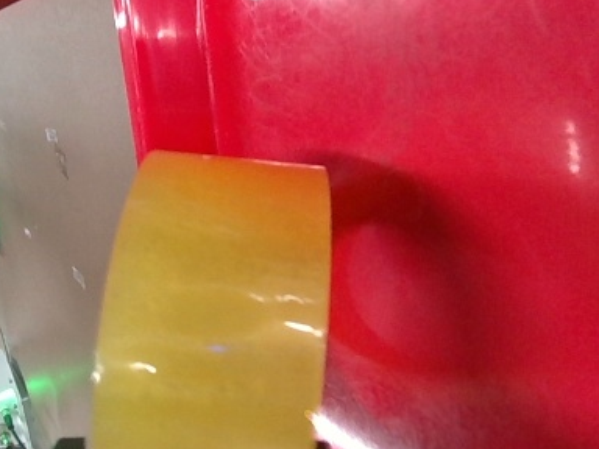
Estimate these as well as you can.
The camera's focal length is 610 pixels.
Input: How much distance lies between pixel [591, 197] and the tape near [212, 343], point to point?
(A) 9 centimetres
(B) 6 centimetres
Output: A
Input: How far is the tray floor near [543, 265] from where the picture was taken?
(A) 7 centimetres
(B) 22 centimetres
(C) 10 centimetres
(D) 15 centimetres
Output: D
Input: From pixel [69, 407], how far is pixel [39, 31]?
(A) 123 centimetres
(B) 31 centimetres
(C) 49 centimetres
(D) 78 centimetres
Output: C
